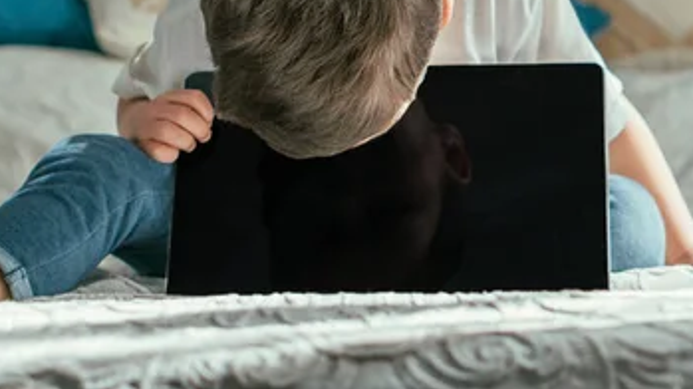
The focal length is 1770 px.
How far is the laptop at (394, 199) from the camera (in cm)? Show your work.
Opposite edges: (174, 183), (606, 177)
Actual size: about 34.2 cm
Size in the image = sqrt((606 - 174)^2 + (183 - 177)^2) = 432 px
Depth = focal length * actual size / size in the image = 1770 * 34.2 / 432 = 140.1 cm
